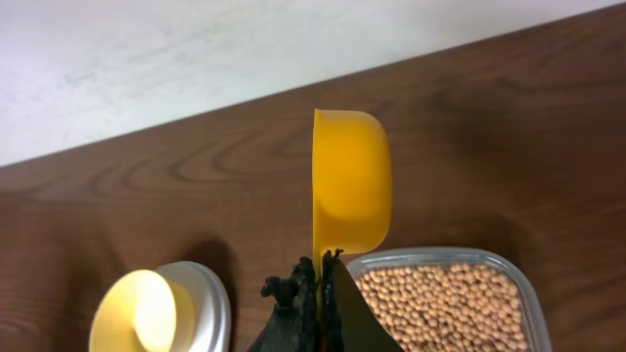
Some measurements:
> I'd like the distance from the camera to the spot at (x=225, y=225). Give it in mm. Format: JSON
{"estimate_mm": 450}
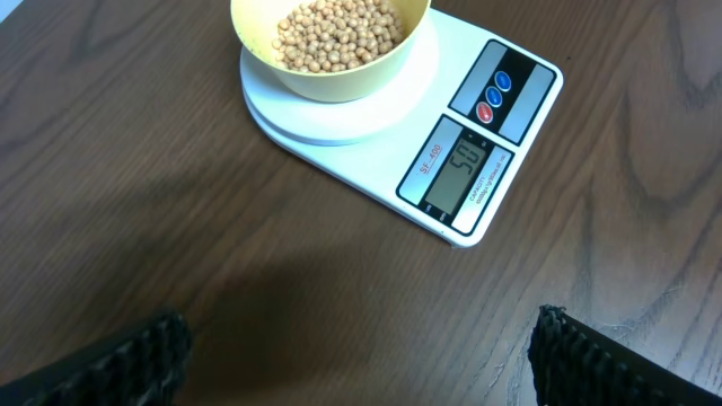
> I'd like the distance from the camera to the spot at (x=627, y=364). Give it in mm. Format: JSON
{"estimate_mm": 68}
